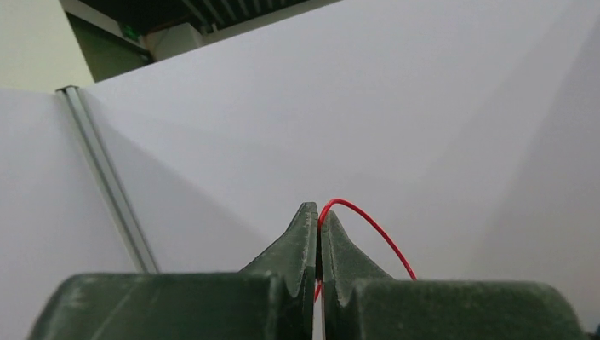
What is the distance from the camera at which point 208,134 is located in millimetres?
722

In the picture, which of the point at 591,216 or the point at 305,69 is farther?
the point at 591,216

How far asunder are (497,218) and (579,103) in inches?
11.62

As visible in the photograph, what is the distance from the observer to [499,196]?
75.7 centimetres

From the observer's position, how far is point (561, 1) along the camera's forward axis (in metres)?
0.701

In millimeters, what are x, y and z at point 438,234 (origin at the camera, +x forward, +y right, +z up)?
(766, 296, -138)

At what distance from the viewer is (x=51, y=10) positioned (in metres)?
1.259

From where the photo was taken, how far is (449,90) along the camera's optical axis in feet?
2.375

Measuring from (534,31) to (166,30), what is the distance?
4229mm

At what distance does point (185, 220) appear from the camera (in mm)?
743

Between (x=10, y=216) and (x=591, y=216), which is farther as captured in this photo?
(x=591, y=216)

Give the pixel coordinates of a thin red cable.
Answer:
(379,227)

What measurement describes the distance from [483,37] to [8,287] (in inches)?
34.04

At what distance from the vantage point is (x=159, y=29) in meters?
4.194

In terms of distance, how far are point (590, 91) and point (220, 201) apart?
799mm

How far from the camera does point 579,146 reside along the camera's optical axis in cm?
74.6

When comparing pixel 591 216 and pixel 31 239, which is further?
pixel 591 216

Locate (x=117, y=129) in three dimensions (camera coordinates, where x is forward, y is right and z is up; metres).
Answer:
(0.715, -0.345, 0.078)
